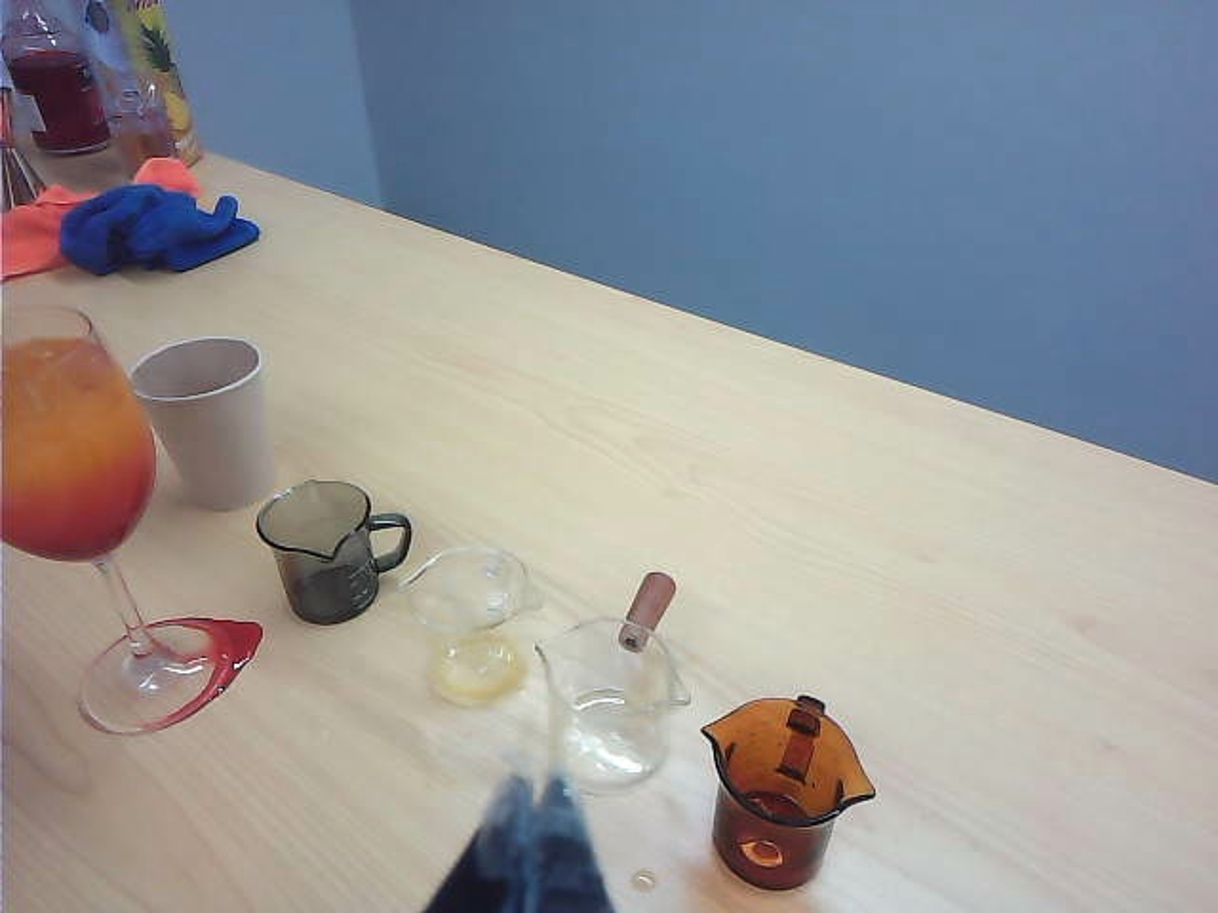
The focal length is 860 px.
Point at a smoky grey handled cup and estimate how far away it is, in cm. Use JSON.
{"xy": [328, 552], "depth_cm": 46.9}
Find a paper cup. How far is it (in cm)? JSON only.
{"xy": [206, 421], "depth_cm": 52.2}
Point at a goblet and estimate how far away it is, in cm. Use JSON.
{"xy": [77, 459], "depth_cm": 34.8}
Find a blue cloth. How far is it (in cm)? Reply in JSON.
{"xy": [155, 227], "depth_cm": 82.2}
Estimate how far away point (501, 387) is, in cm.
69.4
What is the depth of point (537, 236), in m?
2.205
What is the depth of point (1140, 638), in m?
0.493
